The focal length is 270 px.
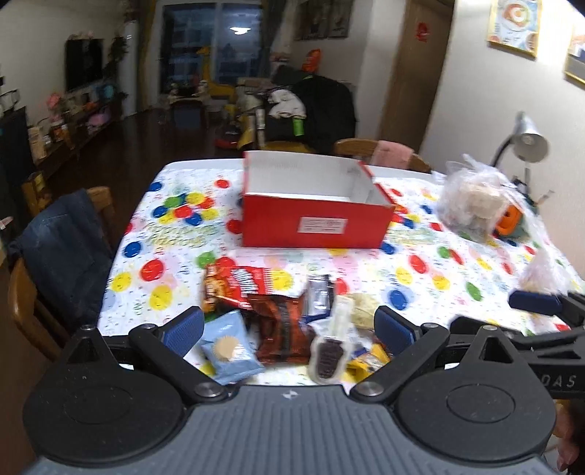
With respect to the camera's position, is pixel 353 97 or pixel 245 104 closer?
pixel 353 97

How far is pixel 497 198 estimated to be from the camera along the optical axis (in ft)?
1.75

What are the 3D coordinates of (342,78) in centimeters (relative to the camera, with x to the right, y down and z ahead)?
(51.4, -163.1, 231.1)

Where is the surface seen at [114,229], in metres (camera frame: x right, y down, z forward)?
(-0.506, -0.041, 0.672)

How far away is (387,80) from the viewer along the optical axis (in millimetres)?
2051

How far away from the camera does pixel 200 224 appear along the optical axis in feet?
1.75

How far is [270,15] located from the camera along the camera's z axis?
3486 mm

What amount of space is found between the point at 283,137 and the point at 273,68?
3077mm

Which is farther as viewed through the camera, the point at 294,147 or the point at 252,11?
the point at 252,11

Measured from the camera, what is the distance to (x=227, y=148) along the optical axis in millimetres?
2710

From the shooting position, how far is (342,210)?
0.47 meters

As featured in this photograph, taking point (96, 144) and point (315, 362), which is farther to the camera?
point (96, 144)

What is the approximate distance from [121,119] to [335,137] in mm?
3596

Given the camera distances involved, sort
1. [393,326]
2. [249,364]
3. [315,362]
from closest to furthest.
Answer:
[393,326], [249,364], [315,362]

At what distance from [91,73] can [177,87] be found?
1.43 meters

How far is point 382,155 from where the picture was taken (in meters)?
1.10

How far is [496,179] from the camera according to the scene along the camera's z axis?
54.5 cm

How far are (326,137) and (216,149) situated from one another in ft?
4.05

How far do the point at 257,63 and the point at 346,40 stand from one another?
262.4cm

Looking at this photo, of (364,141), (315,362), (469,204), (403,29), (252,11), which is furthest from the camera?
(252,11)

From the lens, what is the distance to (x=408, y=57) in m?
1.93

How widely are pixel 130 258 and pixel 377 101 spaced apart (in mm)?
2452

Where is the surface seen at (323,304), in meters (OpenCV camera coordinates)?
(0.048, 0.089, 0.392)
